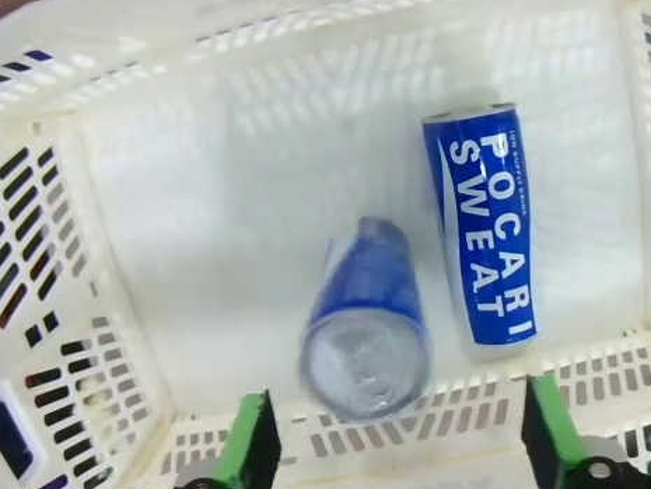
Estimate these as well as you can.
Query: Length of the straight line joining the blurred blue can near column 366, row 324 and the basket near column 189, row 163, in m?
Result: 0.175 meters
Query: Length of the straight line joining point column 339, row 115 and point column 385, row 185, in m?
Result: 0.050 meters
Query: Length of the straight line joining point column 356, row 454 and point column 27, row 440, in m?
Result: 0.186 meters
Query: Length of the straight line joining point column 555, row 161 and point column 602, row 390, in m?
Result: 0.143 meters
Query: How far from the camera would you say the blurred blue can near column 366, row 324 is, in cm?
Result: 19.0 centimeters
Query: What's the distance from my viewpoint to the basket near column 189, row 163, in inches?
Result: 12.1 inches
